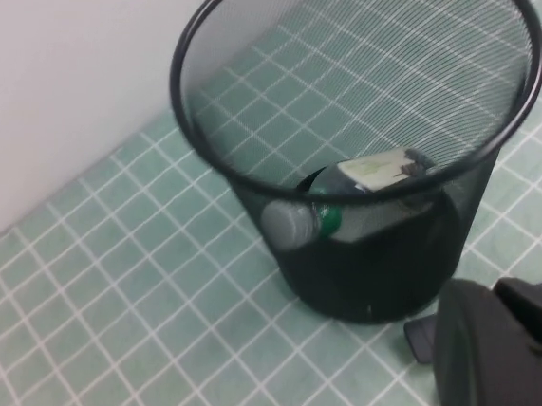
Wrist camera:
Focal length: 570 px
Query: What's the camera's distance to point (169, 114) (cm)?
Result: 74
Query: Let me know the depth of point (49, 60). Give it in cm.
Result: 61
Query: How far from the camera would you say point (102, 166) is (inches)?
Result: 29
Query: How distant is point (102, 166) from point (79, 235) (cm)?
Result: 10
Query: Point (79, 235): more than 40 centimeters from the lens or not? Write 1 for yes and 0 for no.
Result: 1
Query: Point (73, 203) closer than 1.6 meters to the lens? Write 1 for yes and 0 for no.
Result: 1
